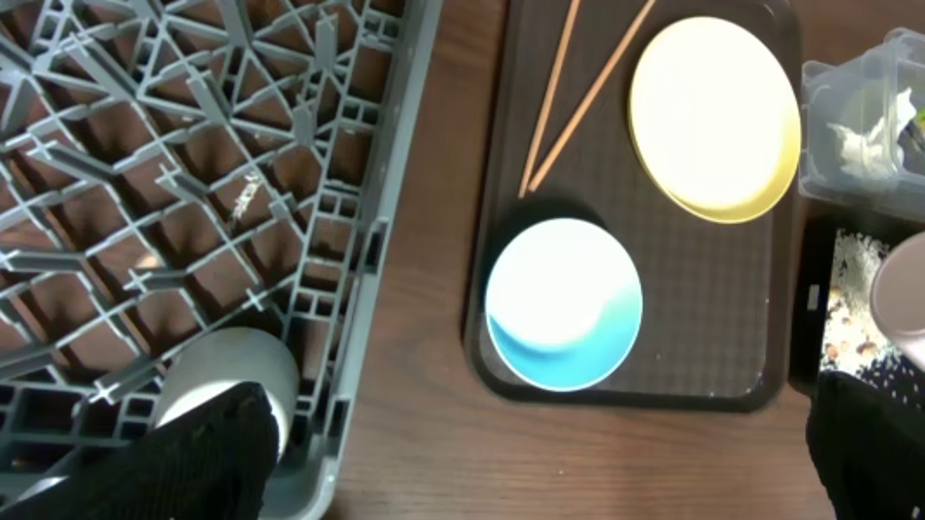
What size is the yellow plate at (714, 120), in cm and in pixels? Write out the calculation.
Real size ≈ 18.6 cm
Opposite edges: (714, 18), (714, 221)
Apparent size = 221 − 18 = 203 px
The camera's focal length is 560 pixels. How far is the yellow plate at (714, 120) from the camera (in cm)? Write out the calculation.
Depth = focal length × real size / apparent size = 560 × 18.6 / 203 = 51.3 cm
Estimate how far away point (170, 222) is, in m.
0.356
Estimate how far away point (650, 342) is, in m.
0.474
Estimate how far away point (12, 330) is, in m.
0.321
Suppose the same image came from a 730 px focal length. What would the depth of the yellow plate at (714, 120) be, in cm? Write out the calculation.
Depth = focal length × real size / apparent size = 730 × 18.6 / 203 = 66.9 cm
